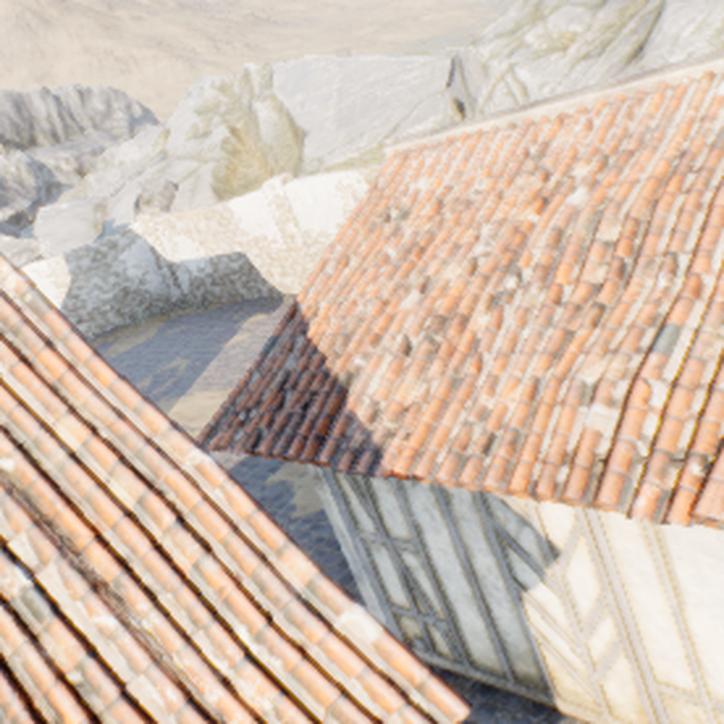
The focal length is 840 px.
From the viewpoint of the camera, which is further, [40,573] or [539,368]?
[539,368]

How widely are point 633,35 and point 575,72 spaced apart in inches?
44.0

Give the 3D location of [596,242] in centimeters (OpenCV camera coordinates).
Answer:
(168, -91, 651)

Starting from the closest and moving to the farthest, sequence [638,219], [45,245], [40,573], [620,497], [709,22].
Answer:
[40,573] < [620,497] < [638,219] < [709,22] < [45,245]

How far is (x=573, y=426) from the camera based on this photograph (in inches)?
216

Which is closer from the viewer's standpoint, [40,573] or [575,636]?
[40,573]

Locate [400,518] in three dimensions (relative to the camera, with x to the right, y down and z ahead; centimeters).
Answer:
(29, 140, 796)

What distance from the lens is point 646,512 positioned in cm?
483

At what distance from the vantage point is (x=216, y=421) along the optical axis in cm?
777

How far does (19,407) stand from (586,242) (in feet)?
14.3

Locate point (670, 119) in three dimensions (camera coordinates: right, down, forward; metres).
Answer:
(2.42, -1.98, 7.14)

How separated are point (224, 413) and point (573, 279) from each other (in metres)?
3.30

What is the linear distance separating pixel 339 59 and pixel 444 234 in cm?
2194

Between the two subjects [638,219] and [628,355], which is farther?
[638,219]

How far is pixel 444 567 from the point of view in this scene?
312 inches

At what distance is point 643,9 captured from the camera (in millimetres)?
16222

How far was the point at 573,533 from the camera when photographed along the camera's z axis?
6.62 m

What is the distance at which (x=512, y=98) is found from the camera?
17.6 m

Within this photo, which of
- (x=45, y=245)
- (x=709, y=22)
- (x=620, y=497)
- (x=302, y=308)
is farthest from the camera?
(x=45, y=245)

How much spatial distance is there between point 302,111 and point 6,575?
24.9 meters

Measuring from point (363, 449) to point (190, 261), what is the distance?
20.1m

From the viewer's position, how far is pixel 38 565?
153 inches

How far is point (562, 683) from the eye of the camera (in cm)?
768
